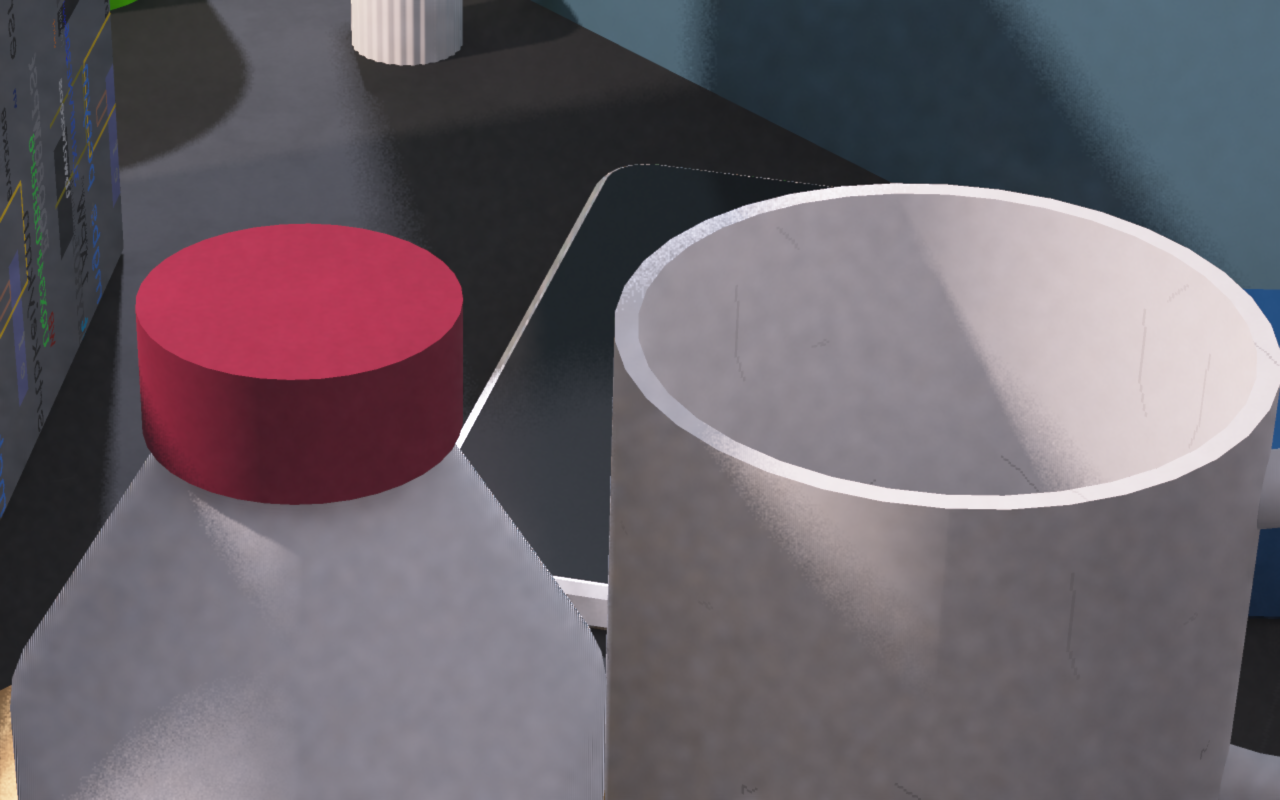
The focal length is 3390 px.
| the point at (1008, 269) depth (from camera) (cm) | 46.7 |
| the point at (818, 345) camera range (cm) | 47.2 |
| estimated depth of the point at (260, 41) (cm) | 69.7 |
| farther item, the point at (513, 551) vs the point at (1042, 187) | point at (1042, 187) |
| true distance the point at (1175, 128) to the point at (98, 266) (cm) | 19.0 |
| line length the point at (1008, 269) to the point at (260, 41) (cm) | 27.0 |
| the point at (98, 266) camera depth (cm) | 59.5 |
